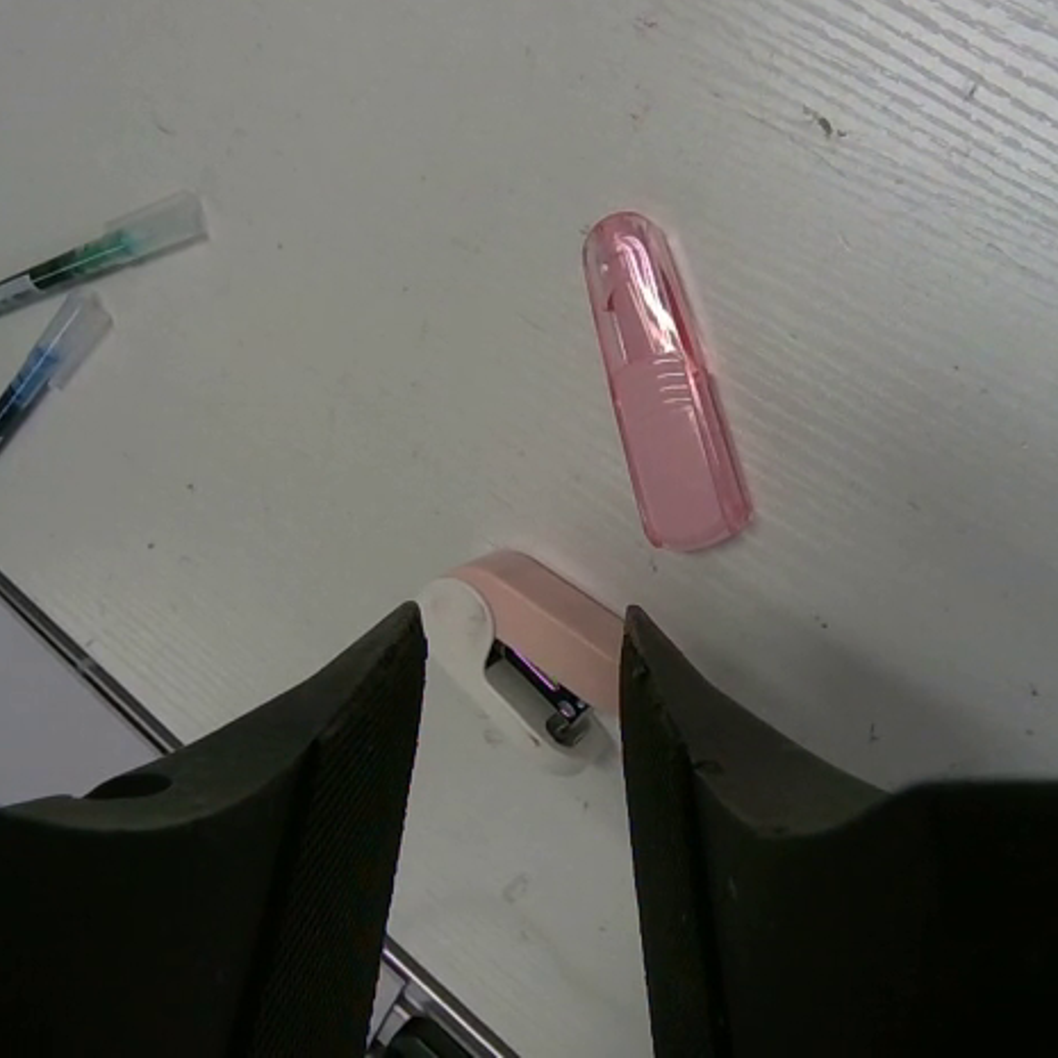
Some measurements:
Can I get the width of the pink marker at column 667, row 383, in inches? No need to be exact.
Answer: around 1 in
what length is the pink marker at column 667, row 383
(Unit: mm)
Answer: around 86 mm
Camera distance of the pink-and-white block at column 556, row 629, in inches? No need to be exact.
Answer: around 9 in
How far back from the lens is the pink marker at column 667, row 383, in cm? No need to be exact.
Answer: around 22 cm
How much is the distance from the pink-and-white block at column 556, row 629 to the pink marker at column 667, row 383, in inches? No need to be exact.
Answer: around 3 in
